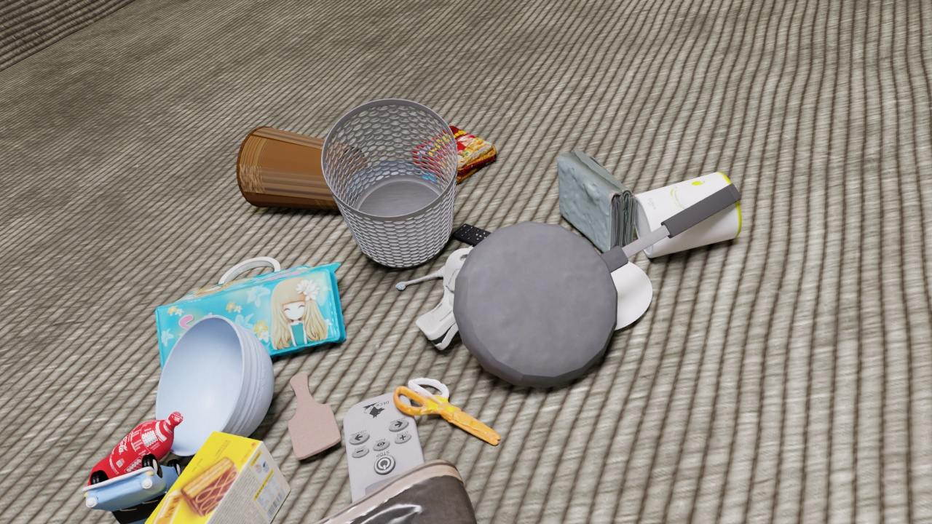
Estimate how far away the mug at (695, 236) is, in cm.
80.7
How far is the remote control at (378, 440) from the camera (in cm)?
66.6
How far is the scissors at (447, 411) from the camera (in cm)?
69.2
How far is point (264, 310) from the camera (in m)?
0.81
